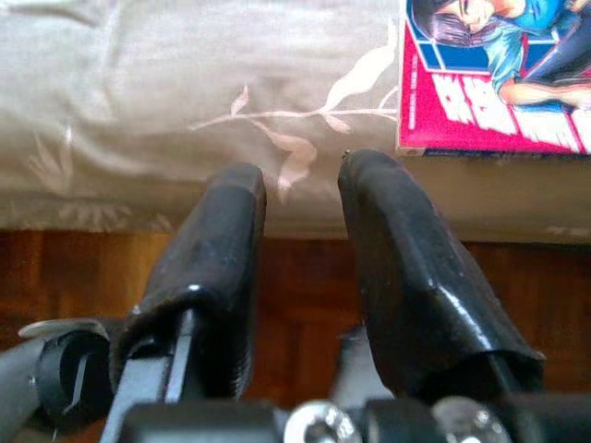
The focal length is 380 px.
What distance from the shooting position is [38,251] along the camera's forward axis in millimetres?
833

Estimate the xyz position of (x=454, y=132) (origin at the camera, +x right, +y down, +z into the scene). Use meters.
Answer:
(0.101, -0.054, 0.228)

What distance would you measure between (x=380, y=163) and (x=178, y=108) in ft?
0.70

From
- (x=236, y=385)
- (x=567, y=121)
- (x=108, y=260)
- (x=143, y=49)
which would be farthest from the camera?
(x=108, y=260)

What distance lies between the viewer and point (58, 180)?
30.2 centimetres

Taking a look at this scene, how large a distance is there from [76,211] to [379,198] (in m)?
0.34

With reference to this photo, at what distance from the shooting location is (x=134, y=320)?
6.5 cm

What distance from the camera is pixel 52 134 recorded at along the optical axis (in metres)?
0.28

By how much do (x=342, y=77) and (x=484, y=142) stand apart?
99 mm

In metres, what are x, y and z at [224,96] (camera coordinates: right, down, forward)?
(-0.047, -0.085, 0.255)

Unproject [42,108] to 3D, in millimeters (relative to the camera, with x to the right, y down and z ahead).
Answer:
(-188, -82, 274)

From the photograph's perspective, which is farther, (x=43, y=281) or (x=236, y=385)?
(x=43, y=281)

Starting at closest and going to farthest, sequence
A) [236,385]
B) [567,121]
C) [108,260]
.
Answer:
[236,385]
[567,121]
[108,260]

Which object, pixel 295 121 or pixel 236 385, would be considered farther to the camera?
pixel 295 121

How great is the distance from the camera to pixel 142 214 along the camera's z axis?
12.78 inches

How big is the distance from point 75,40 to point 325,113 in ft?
0.63

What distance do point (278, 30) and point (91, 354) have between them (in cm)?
28.4

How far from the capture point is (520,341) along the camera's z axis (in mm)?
64

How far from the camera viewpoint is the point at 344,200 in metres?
0.11

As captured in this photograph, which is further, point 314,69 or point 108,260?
point 108,260

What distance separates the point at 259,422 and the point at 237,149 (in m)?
0.23

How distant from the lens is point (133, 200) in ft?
1.02

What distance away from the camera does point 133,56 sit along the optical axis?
10.31 inches
